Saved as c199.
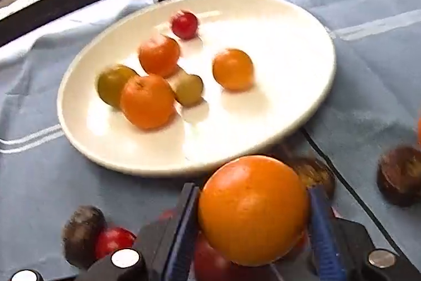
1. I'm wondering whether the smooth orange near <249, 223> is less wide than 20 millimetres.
no
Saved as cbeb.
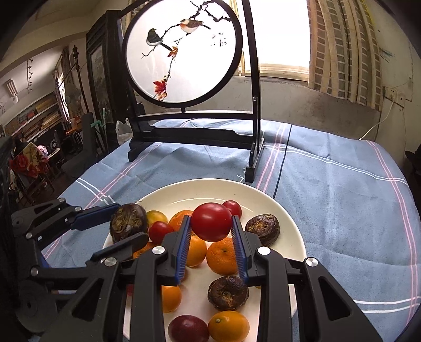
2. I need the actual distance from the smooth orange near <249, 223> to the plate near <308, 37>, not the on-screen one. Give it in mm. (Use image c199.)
My estimate is 251 millimetres.
